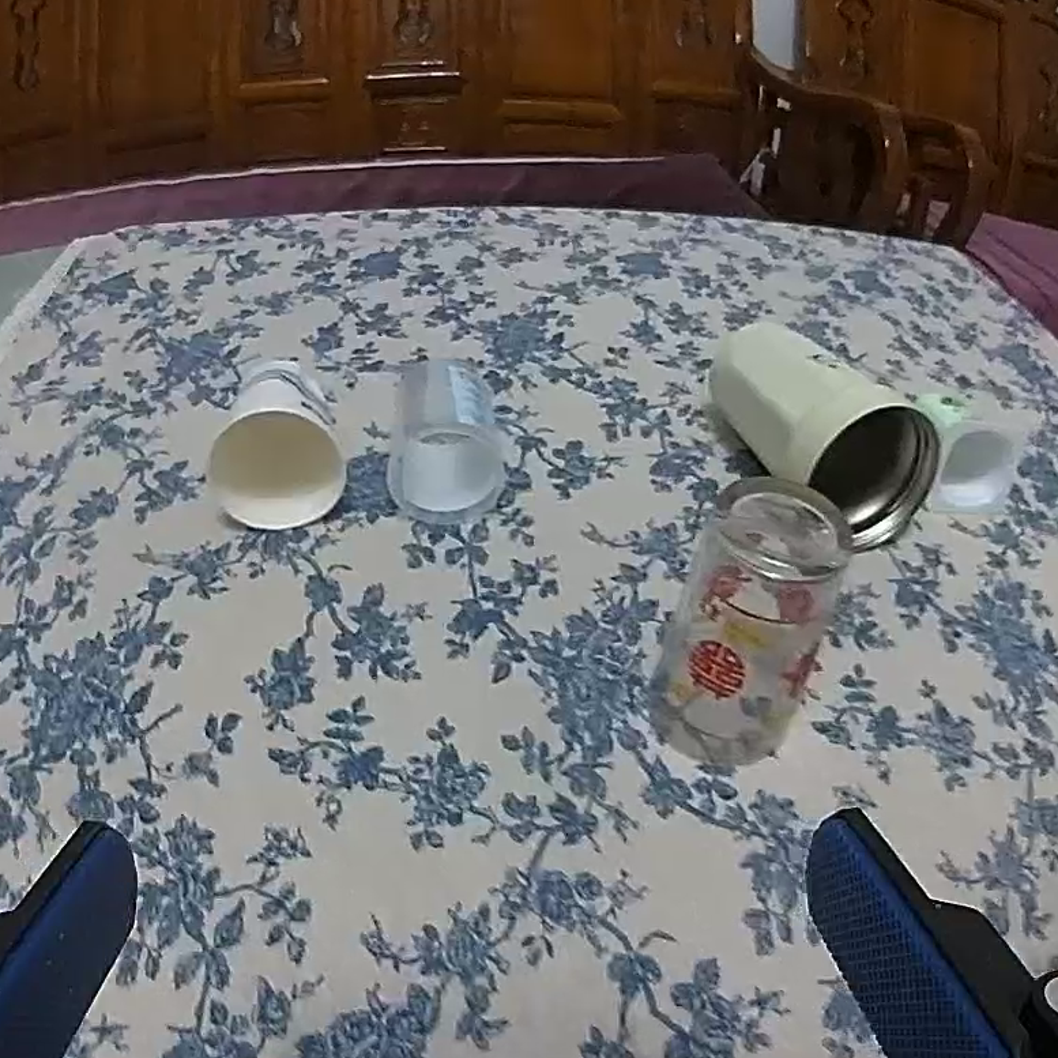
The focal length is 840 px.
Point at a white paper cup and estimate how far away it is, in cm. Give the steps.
Pixel: (274, 458)
Edge pixels: (214, 445), (338, 445)
Size in pixels = 338 - 214 = 124 px
True size: about 6.2 cm
Depth = focal length * true size / size in pixels = 840 * 6.2 / 124 = 42.0 cm
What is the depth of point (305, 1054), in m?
0.244
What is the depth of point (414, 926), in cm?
28.0
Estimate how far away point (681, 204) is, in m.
1.131
